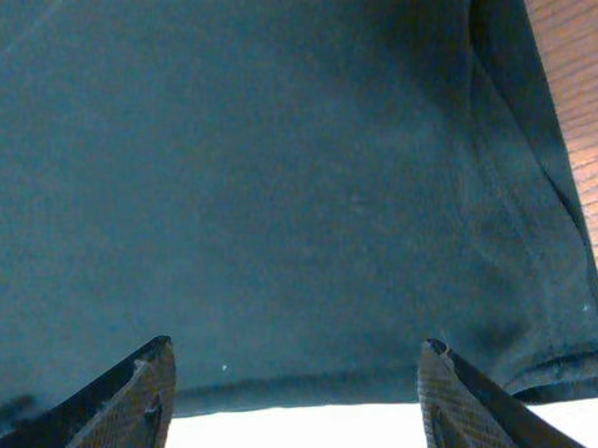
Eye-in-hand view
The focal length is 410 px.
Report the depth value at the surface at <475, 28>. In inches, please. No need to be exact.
6 in
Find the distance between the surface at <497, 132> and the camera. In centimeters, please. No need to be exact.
16 cm
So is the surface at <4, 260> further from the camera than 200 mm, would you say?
yes
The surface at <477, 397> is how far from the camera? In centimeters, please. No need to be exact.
7 cm
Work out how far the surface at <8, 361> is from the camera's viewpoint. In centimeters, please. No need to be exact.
30 cm
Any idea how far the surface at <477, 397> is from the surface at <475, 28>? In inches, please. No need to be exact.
6 in
